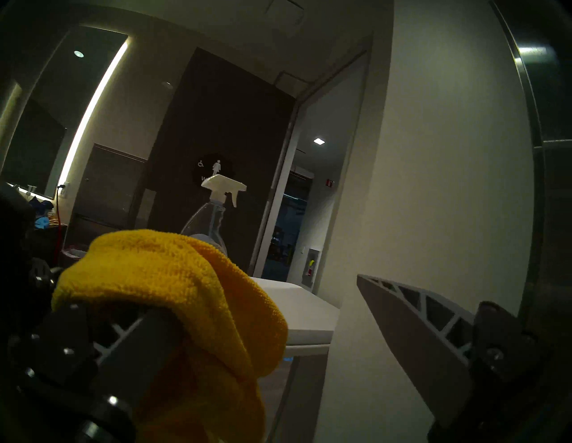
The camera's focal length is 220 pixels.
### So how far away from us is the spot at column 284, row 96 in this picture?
About 179.1 cm.

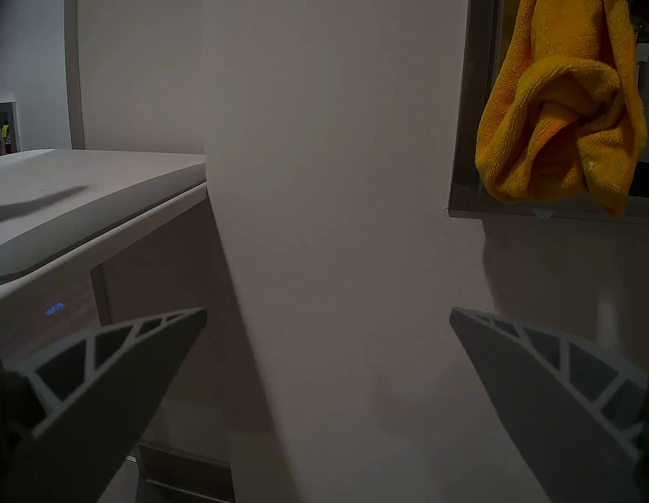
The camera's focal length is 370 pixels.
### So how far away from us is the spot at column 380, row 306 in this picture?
About 45.0 cm.

